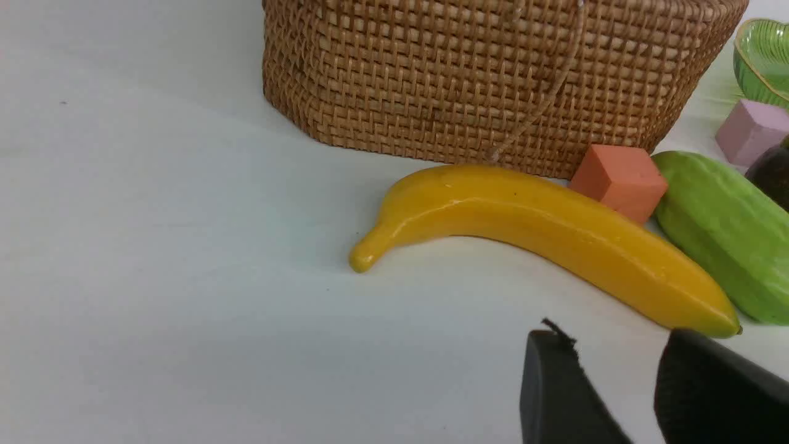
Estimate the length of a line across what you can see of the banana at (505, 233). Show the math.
Actual size ≈ 15.9 cm
Edges: (379, 211), (701, 269)
Size in the image = √((701 - 379)² + (269 - 211)²) = 327 px
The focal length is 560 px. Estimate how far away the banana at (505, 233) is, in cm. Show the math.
Distance = focal length · actual size / size in the image = 560 · 15.9 / 327 = 27.2 cm
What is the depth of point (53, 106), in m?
0.30
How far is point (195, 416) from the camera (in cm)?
19.9
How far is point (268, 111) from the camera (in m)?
0.34
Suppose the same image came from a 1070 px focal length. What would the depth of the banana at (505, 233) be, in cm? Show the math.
Distance = focal length · actual size / size in the image = 1070 · 15.9 / 327 = 52.0 cm
